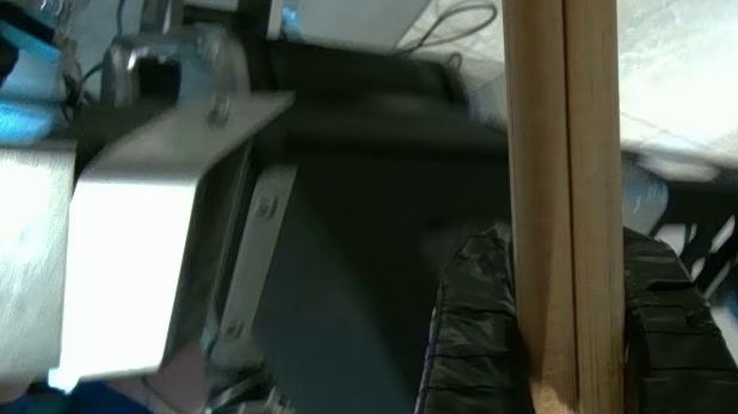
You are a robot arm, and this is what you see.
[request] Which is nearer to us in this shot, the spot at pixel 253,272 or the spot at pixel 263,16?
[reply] The spot at pixel 253,272.
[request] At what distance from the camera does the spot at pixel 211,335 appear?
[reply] Approx. 45.2 cm.
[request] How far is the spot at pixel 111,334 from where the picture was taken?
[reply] Approx. 40.9 cm.
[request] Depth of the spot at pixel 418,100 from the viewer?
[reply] Approx. 48.6 cm.
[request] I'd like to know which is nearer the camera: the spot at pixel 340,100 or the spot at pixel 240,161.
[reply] The spot at pixel 240,161.
